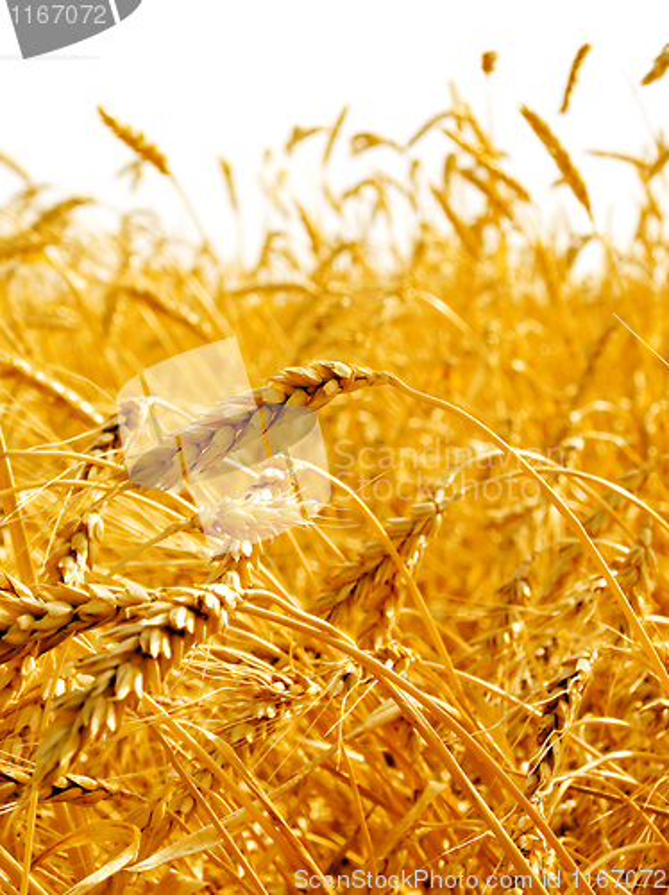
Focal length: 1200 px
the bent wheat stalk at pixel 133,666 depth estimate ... 327 mm
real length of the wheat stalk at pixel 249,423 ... 90 mm
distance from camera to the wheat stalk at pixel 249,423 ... 396 mm
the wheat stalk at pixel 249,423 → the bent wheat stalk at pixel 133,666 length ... 101 mm
